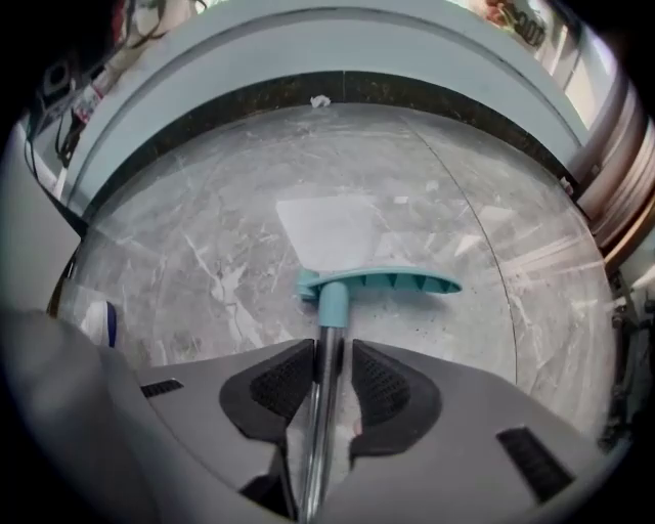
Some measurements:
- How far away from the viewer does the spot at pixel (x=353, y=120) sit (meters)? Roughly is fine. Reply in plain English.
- The distance from the camera to the spot at pixel (x=353, y=120) is 0.27 m.
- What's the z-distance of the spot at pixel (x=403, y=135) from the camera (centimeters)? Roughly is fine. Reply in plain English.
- In this image, the depth of the spot at pixel (x=403, y=135) is roughly 24 cm.
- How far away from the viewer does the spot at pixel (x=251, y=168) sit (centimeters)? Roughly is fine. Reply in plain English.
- In camera coordinates, the spot at pixel (x=251, y=168) has a depth of 21 cm.
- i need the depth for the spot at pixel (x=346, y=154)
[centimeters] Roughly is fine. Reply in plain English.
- The range from the camera to the spot at pixel (x=346, y=154) is 20 cm.
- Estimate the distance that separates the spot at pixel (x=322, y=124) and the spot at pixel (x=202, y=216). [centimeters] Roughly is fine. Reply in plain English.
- In the real scene, the spot at pixel (x=322, y=124) and the spot at pixel (x=202, y=216) are separated by 30 cm, point to point.
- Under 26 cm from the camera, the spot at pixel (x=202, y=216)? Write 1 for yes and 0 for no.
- 1
